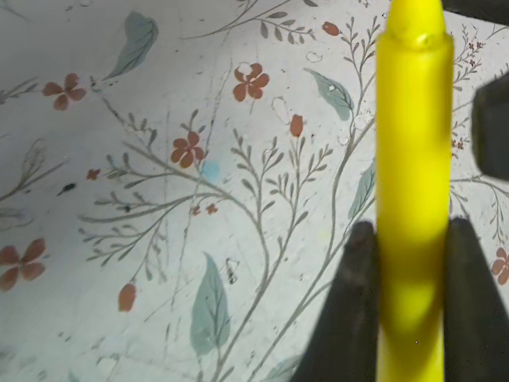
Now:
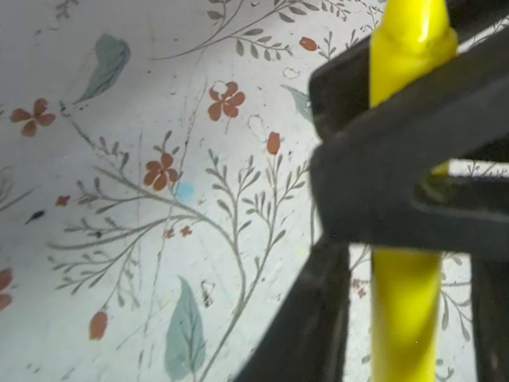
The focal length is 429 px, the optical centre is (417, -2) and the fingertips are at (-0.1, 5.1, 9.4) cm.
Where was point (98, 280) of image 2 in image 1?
[127, 254]
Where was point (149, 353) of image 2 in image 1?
[176, 327]
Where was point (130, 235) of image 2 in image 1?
[157, 211]
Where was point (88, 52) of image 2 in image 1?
[118, 29]
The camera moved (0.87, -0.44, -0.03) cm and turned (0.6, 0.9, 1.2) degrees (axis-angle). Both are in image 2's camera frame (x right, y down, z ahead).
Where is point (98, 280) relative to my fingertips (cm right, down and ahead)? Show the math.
Same point in image 1: (127, 254)
Lens distortion: small
Corrected for the turn = (127, 254) rotated by (-0.6, -0.9, -1.2) degrees = (121, 269)
Parallax in x = 121 − 98 = 23 px
Pixels from centre = 121 − 417 = -296 px
Depth = (focal length × move right − pixels from centre × move ahead) ÷ parallax = (429 × 0.87 − (-296) × (-0.03)) ÷ 23 = (373.23 − 8.88) ÷ 23 = 364.35 ÷ 23 = 15.8 cm
Right of the camera ≈ -11.7 cm
Down from the camera ≈ 9.8 cm
From the fingertips = (right, down, depth) − fingertips = (-11.7, 9.8, 15.8) − (-0.1, 5.1, 9.4) = (-11.6, 4.7, 6.4) cm
Between the fingers? no
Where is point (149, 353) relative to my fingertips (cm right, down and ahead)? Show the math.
Same point in image 1: (176, 327)
Lens distortion: small
Corrected for the turn = (176, 327) rotated by (-0.6, -0.9, -1.2) degrees = (172, 342)
Parallax in x = 172 − 149 = 23 px
Pixels from centre = 172 − 417 = -245 px
Depth = (focal length × move right − pixels from centre × move ahead) ÷ parallax = (429 × 0.87 − (-245) × (-0.03)) ÷ 23 = (373.23 − 7.35) ÷ 23 = 365.88 ÷ 23 = 15.9 cm
Right of the camera ≈ -9.9 cm
Down from the camera ≈ 12.4 cm
From the fingertips = (right, down, depth) − fingertips = (-9.9, 12.4, 15.9) − (-0.1, 5.1, 9.4) = (-9.8, 7.3, 6.5) cm
Between the fingers? no
